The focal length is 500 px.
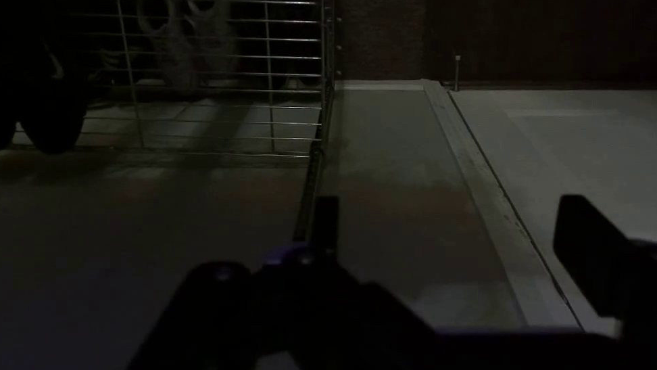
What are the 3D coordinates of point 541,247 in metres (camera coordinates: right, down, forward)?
(0.313, 0.092, 0.709)

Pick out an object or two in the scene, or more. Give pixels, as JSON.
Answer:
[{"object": "wire rack", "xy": [326, 33]}]

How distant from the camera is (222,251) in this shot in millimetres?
713

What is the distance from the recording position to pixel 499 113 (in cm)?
124.7

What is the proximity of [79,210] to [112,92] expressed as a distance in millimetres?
608

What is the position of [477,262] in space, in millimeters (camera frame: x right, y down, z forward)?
(207, 107, 679)

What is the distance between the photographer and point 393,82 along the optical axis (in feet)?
4.939

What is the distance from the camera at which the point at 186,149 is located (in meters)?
1.040

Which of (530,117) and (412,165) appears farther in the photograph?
(530,117)

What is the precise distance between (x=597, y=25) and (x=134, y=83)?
1.317 m

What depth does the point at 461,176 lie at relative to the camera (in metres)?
0.921

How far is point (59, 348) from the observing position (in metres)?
0.558

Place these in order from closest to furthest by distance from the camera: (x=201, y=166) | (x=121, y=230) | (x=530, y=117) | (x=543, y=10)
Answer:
1. (x=121, y=230)
2. (x=201, y=166)
3. (x=530, y=117)
4. (x=543, y=10)

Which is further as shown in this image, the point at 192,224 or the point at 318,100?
the point at 318,100

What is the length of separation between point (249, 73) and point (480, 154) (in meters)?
0.586

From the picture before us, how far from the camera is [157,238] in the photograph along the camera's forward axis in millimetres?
749

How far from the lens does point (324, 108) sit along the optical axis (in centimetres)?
109.8

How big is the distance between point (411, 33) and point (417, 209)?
0.810 metres
